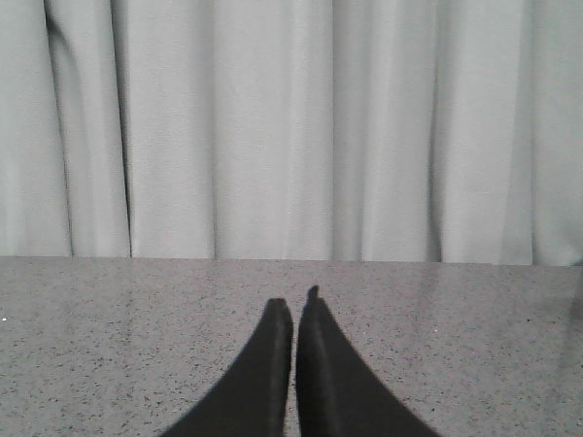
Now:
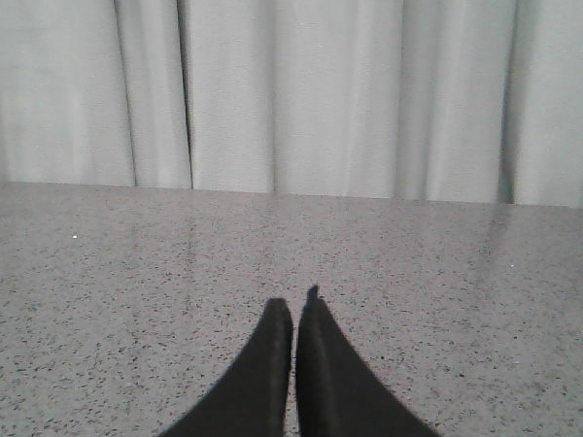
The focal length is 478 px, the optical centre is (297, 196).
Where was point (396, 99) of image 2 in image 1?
[330, 167]
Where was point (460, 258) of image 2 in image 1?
[390, 324]
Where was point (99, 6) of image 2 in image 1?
[37, 80]
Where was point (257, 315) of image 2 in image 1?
[190, 398]
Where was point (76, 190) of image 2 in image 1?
[7, 262]
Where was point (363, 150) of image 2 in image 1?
[301, 215]
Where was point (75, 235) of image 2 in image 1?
[4, 315]
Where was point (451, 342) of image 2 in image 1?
hidden
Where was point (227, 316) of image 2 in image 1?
[160, 401]
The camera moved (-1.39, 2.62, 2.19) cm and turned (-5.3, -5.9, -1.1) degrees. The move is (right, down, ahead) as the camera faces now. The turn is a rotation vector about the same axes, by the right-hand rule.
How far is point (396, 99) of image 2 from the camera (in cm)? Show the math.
In image 1: (330, 167)
Lens distortion: small
Corrected for the turn = (330, 167) rotated by (5.3, 5.9, 1.1) degrees = (382, 123)
Shift in y = 123 - 99 = 24 px
Pixels from centre = 123 - 196 = -73 px
Depth = (focal length × move down - pixels from centre × move ahead) / shift = (478 × 2.62 - (-73) × 2.19) / 24 = (1252.36 - (-159.87)) / 24 = 1412.23 / 24 = 58.8 cm
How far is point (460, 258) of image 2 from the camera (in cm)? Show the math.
In image 1: (390, 324)
Lens distortion: small
Corrected for the turn = (390, 324) rotated by (5.3, 5.9, 1.1) degrees = (438, 282)
Shift in y = 282 - 258 = 24 px
Pixels from centre = 282 - 196 = 86 px
Depth = (focal length × move down - pixels from centre × move ahead) / shift = (478 × 2.62 - 86 × 2.19) / 24 = (1252.36 - 188.34) / 24 = 1064.02 / 24 = 44.3 cm
